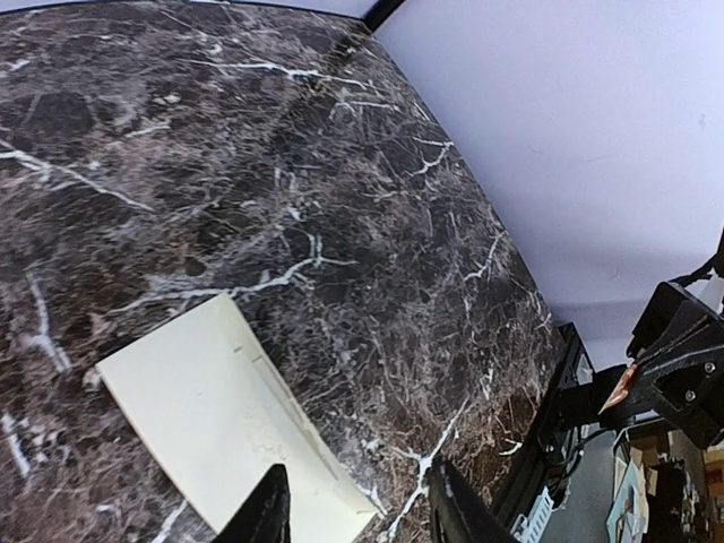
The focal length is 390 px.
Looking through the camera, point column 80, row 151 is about 0.243 m away.
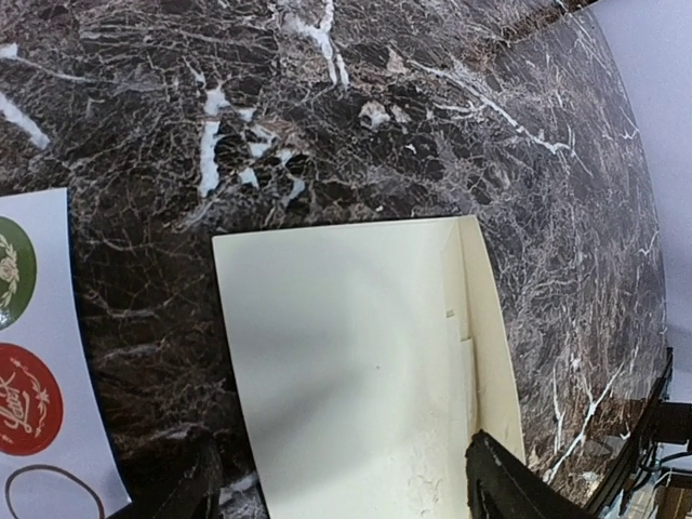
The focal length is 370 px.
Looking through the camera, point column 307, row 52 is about 0.133 m away.
